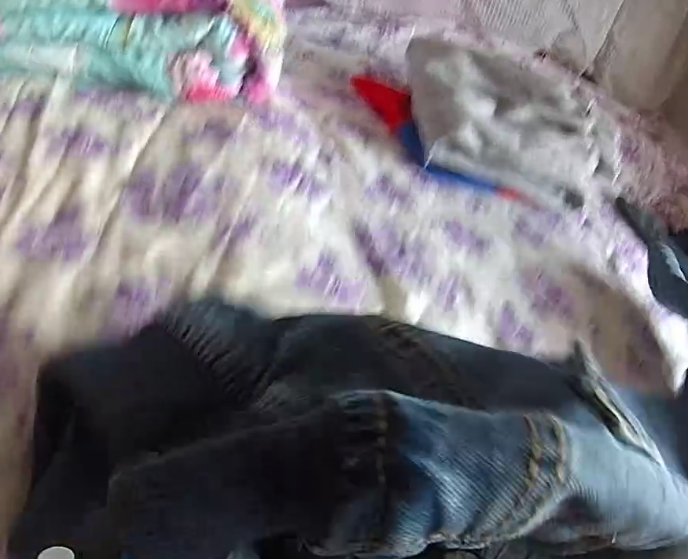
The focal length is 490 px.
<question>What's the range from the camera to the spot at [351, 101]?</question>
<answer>About 21.9 inches.</answer>
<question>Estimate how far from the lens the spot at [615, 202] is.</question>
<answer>About 28.6 inches.</answer>
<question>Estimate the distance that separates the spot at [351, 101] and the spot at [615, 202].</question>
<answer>About 19.1 inches.</answer>
